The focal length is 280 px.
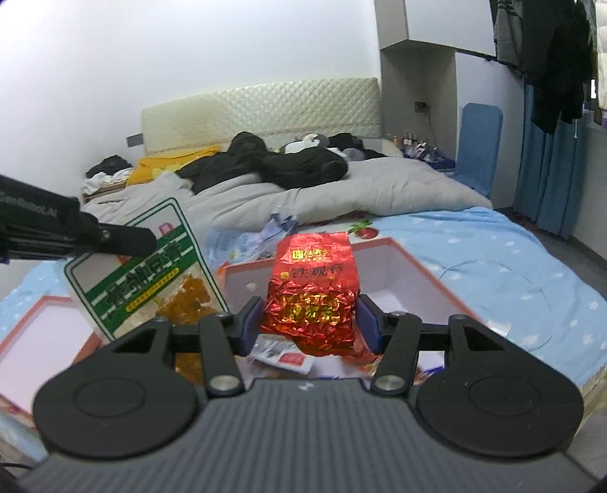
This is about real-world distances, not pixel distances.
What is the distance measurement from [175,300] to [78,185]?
6.980 ft

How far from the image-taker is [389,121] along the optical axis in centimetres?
197.3

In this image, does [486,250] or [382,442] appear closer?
[382,442]

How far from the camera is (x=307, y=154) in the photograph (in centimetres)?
108.9

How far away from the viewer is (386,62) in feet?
5.821

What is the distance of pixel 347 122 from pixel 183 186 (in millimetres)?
1313

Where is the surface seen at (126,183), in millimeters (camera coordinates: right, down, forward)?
(-1274, -365, 1654)

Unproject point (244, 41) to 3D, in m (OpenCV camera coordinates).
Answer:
(-0.469, -1.434, 1.681)

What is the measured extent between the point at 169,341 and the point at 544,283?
708mm

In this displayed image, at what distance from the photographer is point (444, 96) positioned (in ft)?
5.440

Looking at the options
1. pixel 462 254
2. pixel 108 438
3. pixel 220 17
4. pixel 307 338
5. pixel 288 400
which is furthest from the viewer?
pixel 220 17

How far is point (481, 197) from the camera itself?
84.8 cm

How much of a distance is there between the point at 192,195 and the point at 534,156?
235.2cm

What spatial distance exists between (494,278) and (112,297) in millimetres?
659

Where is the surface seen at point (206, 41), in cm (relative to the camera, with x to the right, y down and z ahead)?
(-76.2, -145.4, 164.2)

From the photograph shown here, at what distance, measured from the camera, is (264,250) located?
0.645m

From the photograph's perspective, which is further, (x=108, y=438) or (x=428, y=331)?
(x=428, y=331)

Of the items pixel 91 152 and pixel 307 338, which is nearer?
pixel 307 338

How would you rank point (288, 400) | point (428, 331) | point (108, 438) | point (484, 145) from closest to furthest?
point (108, 438)
point (288, 400)
point (428, 331)
point (484, 145)

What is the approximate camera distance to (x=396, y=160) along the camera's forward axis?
46.84 inches

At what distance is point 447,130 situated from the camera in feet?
5.690

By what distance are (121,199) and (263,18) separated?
1.612 metres

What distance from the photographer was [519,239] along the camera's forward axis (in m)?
0.659
